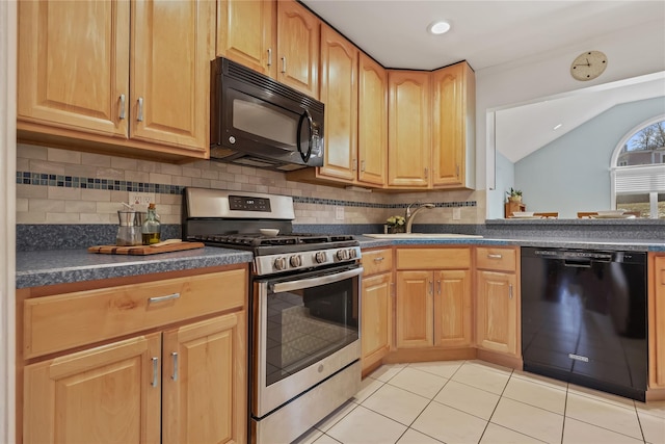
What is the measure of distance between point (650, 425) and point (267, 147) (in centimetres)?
239

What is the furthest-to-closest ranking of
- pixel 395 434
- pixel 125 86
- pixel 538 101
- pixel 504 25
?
pixel 538 101
pixel 504 25
pixel 395 434
pixel 125 86

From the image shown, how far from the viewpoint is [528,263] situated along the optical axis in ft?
6.93

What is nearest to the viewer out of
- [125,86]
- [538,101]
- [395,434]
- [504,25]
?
[125,86]

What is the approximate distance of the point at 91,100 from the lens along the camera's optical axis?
1.21m

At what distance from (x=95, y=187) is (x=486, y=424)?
2151 mm

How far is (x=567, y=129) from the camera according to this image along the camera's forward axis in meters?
6.32

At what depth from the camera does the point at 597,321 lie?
1.90 meters

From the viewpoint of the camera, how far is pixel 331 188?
2662mm

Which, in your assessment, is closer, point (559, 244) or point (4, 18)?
point (4, 18)

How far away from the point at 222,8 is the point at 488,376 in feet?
8.61

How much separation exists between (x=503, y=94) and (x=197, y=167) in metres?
2.51

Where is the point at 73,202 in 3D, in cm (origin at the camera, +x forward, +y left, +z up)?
(138, 110, 8)

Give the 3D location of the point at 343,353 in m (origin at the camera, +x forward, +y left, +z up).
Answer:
(1.72, -0.06, -0.69)

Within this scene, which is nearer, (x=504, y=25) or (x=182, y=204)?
(x=182, y=204)

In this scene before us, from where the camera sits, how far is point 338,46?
2.30 metres

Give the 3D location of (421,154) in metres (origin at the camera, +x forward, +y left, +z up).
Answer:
(2.78, -0.76, 0.58)

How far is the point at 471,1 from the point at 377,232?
1.91 m

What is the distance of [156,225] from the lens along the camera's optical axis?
1.41m

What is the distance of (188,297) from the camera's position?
113 centimetres

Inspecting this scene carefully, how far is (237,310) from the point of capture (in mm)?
1288

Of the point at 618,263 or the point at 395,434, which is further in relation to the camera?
the point at 618,263

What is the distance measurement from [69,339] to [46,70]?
90 cm
